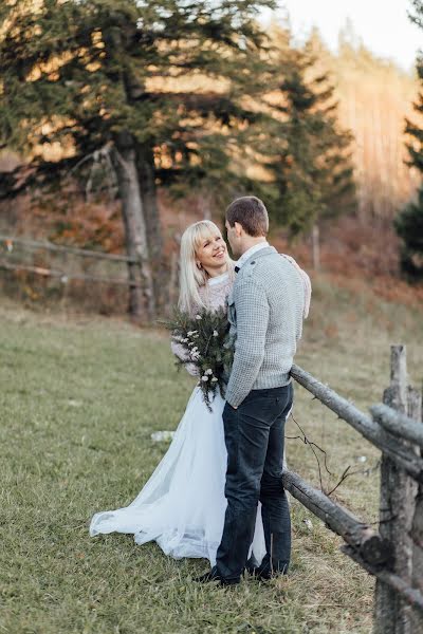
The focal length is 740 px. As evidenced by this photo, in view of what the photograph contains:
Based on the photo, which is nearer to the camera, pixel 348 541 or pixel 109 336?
pixel 348 541

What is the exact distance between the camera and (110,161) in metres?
15.9

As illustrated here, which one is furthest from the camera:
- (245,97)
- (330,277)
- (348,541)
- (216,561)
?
(330,277)

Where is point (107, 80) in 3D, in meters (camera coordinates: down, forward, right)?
(-4.47, 13.90, -1.97)

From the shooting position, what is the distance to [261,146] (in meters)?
15.1

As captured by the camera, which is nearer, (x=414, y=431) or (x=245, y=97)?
(x=414, y=431)

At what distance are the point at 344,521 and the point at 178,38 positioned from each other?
1285cm

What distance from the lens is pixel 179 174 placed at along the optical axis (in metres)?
16.2

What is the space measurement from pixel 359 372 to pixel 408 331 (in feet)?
21.1

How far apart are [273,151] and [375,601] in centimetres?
1286

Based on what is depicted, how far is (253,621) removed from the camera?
12.4 ft

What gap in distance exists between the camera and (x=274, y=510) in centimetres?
427

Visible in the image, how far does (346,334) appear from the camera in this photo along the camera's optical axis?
55.6 ft

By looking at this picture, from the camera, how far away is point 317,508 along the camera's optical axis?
3996mm

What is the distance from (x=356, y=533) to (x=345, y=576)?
120 centimetres

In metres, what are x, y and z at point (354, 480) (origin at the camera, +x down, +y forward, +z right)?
(1.52, 6.84, 1.33)

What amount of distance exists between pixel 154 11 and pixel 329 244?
25.2 m

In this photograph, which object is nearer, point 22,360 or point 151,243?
point 22,360

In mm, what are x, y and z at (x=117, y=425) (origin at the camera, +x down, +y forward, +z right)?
(1139, 7730, -984)

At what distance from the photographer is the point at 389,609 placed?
328 centimetres

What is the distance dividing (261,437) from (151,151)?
12.8m

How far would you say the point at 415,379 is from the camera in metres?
13.3

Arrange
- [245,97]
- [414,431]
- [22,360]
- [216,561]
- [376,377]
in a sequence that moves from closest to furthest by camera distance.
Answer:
[414,431] → [216,561] → [22,360] → [376,377] → [245,97]
